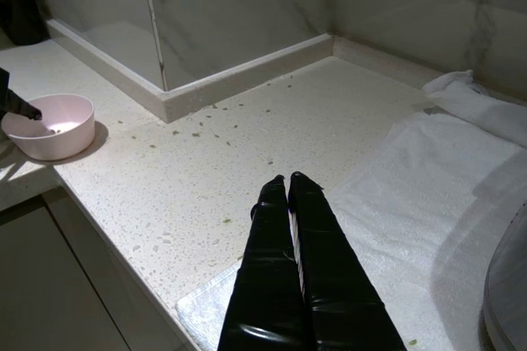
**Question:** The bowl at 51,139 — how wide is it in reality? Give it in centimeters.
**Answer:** 11.8 cm

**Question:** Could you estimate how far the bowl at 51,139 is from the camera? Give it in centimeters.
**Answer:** 47.3 cm

